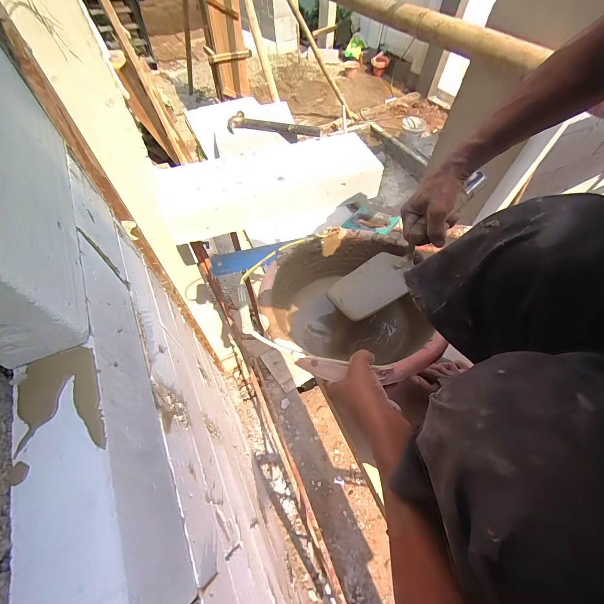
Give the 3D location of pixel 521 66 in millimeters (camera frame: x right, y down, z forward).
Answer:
(542, -580, 709)

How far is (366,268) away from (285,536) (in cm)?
170.9

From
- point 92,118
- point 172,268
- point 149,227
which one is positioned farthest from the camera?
point 172,268

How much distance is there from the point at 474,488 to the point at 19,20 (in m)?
0.91

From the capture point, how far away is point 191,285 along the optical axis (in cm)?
124.1

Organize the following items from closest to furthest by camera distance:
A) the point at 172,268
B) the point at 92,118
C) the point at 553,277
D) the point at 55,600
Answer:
the point at 553,277 → the point at 55,600 → the point at 92,118 → the point at 172,268

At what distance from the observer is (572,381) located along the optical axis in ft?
0.49

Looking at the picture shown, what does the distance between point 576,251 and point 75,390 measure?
1.737 ft

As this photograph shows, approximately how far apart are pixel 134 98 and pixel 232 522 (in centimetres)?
265.3

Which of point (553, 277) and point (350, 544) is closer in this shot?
point (553, 277)

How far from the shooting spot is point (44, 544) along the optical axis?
0.29m

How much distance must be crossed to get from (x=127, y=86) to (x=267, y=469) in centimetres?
270.1

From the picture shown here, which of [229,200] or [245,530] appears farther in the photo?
[245,530]

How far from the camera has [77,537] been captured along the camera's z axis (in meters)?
0.29

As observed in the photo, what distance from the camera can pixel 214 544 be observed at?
1.759 feet

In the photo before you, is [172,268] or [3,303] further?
[172,268]

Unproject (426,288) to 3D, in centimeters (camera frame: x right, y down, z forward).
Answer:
(13.1, -1.4, 30.1)

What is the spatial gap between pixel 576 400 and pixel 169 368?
75.9 cm

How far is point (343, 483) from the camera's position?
1.70 metres

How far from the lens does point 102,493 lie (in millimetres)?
313

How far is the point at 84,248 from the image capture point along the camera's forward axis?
508mm

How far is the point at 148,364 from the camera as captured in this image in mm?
590

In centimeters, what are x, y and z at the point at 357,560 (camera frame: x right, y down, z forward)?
(28.6, 134.2, 149.2)
